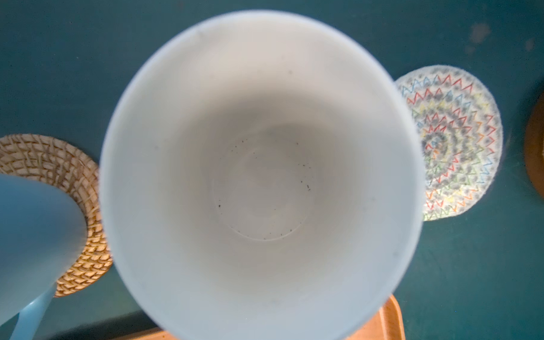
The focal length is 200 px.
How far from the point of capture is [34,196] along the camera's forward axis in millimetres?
118

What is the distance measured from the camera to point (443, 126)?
149mm

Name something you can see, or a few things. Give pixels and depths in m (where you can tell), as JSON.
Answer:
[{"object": "rattan coaster", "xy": [51, 168], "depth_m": 0.137}, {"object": "light blue cup", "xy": [26, 227]}]

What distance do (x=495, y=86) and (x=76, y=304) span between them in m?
0.35

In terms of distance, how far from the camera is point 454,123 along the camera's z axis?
0.490ft

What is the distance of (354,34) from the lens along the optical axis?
15.0cm

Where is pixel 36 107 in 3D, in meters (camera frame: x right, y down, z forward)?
(-0.157, -0.039, 0.139)

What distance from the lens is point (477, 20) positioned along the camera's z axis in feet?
0.51

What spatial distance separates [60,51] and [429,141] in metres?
0.26

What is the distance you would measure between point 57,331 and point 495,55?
0.38 meters

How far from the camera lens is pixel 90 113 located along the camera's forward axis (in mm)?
141

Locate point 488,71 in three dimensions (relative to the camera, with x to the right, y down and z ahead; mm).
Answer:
(159, -67, 156)

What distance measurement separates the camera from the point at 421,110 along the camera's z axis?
14.8cm

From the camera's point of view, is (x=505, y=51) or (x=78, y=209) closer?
(x=78, y=209)

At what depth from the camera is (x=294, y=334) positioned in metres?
0.06

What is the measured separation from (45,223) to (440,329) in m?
0.29

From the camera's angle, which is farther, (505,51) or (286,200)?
(505,51)
